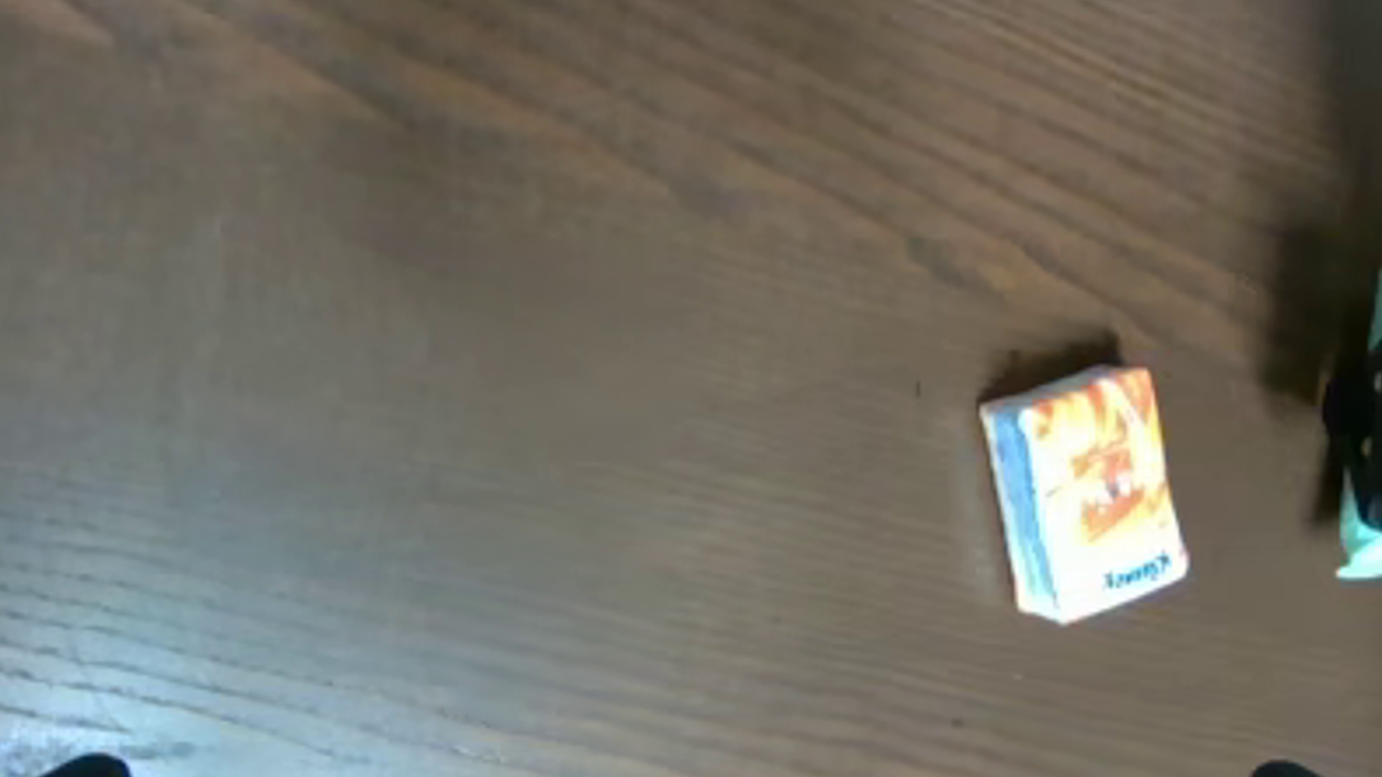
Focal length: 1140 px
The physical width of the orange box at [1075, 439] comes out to 5.4 centimeters.
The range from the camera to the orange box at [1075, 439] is 36.2 centimeters.
